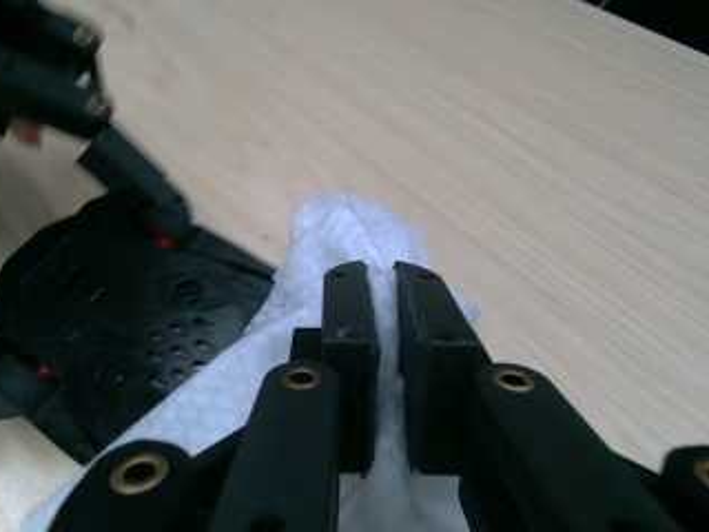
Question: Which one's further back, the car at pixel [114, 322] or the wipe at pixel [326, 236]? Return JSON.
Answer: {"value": "car"}

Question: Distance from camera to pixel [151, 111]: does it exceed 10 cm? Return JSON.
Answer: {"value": true}

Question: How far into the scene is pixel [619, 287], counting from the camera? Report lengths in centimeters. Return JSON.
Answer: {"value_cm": 20}

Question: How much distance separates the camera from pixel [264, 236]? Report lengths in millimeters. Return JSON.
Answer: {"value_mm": 193}

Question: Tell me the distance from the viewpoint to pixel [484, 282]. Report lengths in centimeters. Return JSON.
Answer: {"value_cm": 19}

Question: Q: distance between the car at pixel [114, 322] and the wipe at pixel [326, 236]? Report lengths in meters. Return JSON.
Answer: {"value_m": 0.07}

